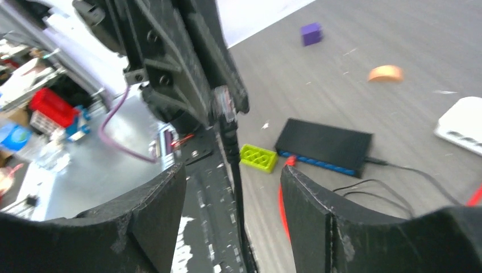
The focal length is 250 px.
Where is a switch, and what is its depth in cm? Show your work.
Position in the image: (324, 149)
Opposite edges: (281, 132), (367, 156)
Size in the image = √((367 - 281)² + (156 - 132)²) = 89 px
Physical size ≈ 13.8 cm
Distance from the camera = focal length · physical size / size in the image = 250 · 13.8 / 89 = 38.8 cm
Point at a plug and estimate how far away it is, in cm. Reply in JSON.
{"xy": [225, 104], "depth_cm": 12.5}
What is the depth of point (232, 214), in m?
0.405
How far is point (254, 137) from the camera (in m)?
0.478
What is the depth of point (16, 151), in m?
0.581
